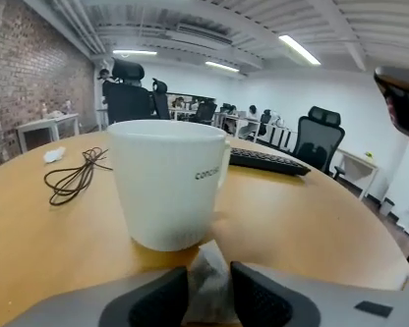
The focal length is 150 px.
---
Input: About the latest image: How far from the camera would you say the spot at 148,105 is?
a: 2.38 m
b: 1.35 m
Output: b
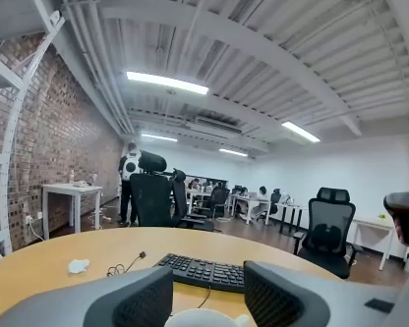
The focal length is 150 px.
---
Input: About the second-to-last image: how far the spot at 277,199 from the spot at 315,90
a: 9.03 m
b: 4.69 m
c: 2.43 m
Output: b
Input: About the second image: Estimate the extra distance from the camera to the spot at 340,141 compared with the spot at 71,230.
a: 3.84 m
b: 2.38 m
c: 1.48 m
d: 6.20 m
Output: c
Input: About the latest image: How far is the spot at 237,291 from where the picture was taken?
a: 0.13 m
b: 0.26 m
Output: b
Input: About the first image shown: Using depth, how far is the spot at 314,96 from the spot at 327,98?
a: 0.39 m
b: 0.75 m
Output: a
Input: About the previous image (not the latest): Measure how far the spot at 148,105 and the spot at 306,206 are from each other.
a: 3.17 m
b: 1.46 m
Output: b
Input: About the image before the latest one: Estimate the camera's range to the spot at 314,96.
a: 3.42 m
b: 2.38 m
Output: a
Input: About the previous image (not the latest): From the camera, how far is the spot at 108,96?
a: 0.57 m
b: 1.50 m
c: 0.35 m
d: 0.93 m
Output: d
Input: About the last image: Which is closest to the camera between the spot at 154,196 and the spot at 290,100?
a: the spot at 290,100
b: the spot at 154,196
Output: b
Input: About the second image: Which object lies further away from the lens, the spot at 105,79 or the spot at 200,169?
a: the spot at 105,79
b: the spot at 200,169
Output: b
